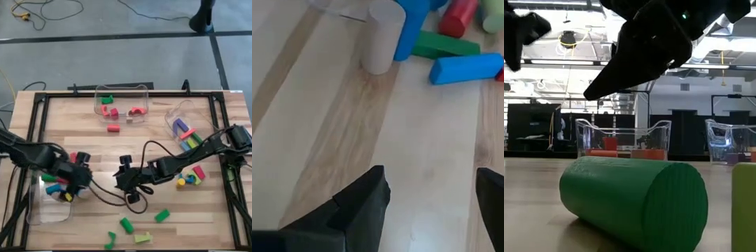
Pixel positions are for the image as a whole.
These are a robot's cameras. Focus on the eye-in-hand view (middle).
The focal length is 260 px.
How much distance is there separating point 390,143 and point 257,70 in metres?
0.13

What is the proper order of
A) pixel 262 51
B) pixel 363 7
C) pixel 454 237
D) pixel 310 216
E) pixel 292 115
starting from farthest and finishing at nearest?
pixel 363 7
pixel 262 51
pixel 292 115
pixel 454 237
pixel 310 216

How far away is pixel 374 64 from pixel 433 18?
11.3 centimetres

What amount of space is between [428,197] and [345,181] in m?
0.07

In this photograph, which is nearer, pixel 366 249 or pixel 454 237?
pixel 366 249

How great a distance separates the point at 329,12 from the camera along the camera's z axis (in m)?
0.28

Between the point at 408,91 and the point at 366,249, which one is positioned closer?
the point at 366,249

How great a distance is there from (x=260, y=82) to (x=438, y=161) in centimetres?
16.2

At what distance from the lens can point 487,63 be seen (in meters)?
0.25

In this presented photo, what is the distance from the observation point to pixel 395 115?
23.0cm

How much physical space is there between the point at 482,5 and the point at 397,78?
146 millimetres

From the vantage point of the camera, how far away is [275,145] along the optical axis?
202 millimetres

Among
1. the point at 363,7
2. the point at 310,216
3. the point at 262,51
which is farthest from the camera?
the point at 363,7

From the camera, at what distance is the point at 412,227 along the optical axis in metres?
0.19

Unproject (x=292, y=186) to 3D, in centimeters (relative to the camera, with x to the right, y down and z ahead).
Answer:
(-6.0, 4.3, 18.9)

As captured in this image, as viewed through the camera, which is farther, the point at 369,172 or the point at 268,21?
the point at 268,21

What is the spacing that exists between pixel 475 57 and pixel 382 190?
20.3 centimetres

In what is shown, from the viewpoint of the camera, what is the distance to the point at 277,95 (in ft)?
0.73

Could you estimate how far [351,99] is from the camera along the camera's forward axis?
23.1 cm

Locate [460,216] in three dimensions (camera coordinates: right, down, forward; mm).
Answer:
(66, 71, 196)

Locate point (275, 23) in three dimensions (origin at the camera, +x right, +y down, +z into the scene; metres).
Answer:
(-0.096, -0.097, 0.258)

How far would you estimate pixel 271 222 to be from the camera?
0.18m

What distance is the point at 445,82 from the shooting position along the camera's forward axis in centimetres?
25.1
